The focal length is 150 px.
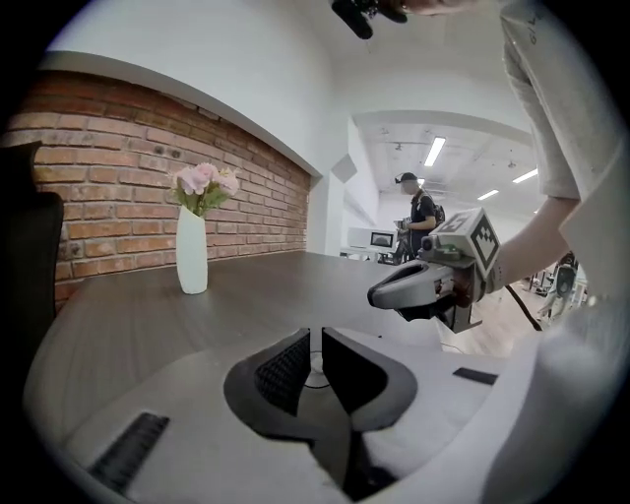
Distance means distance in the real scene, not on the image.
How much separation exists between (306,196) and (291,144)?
53.0cm

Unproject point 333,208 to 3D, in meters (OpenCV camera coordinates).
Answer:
(0.148, -0.429, 1.414)

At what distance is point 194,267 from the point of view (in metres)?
0.283

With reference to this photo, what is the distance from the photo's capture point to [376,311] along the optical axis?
0.300 metres

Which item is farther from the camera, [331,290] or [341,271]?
[341,271]

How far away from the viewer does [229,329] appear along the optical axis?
20.1 cm

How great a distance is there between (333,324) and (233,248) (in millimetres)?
701

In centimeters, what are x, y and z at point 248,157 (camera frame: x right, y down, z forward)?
(-40.2, -54.7, 71.9)

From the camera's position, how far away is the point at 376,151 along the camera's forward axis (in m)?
3.088

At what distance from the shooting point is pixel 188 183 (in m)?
0.226

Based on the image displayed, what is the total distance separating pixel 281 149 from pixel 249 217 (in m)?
0.494

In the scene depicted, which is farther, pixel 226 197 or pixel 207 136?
pixel 207 136

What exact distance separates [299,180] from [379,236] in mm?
1183

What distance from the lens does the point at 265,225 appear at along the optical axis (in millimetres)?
933

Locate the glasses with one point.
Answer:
[313,380]

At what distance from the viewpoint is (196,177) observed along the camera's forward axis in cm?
23.6

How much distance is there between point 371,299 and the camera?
156 mm

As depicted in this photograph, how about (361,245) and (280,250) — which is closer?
(280,250)
